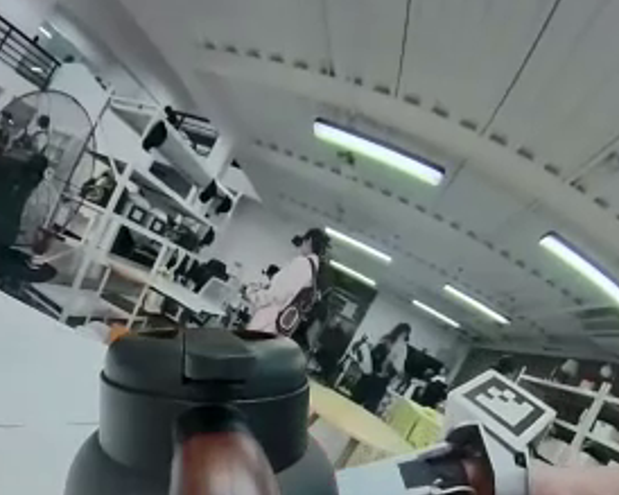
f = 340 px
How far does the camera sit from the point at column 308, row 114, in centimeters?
373 centimeters.
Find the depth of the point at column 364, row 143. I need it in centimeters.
309 centimeters.
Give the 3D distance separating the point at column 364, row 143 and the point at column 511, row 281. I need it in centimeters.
336 centimeters.
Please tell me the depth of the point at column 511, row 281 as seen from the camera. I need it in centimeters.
494 centimeters.
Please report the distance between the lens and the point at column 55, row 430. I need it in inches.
11 inches.
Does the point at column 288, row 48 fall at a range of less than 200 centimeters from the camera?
Nope.
